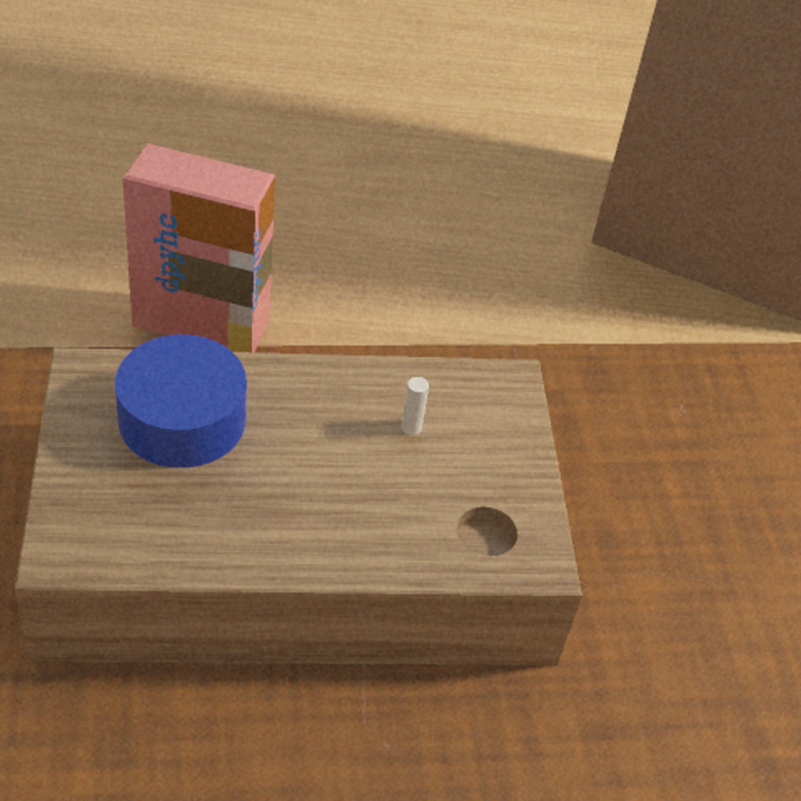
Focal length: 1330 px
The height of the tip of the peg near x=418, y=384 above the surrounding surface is 15mm.
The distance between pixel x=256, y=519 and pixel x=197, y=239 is 87mm.
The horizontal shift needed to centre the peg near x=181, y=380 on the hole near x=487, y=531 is 78mm.
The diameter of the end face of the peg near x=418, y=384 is 5mm.
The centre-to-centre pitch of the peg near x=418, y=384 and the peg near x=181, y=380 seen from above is 56mm.
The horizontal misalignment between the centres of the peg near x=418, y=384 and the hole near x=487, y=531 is 35mm.
